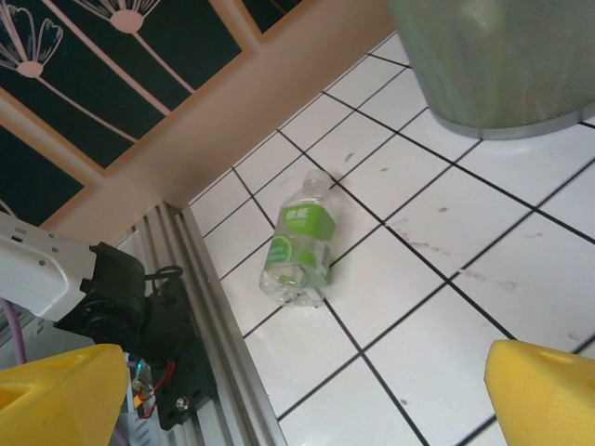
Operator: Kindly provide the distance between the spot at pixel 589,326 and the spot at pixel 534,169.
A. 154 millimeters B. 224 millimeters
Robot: A. 154 millimeters
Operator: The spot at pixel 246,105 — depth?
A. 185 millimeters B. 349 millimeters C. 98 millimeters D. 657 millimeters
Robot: D. 657 millimeters
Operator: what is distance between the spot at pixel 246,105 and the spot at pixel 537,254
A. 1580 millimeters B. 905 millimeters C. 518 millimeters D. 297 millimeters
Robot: C. 518 millimeters
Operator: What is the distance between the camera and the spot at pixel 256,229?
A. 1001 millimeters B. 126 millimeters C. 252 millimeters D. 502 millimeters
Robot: D. 502 millimeters
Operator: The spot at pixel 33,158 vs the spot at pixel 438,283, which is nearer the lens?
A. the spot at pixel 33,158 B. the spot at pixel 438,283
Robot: B. the spot at pixel 438,283
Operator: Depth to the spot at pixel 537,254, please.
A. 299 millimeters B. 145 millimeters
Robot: A. 299 millimeters
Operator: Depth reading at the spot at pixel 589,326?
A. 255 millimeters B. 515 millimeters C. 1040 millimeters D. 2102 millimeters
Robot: A. 255 millimeters
